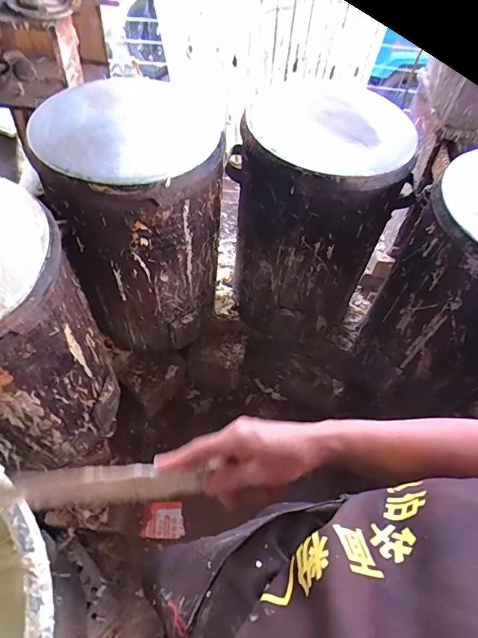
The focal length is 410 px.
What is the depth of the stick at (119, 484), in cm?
37.6
